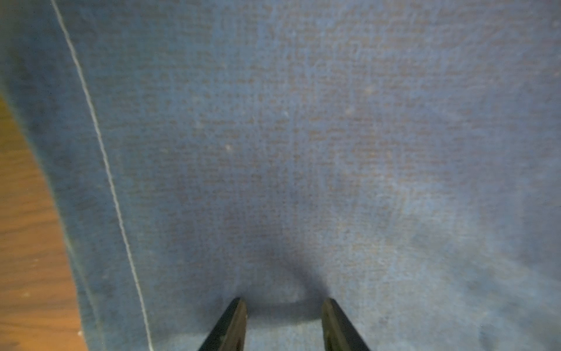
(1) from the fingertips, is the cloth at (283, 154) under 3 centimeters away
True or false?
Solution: false
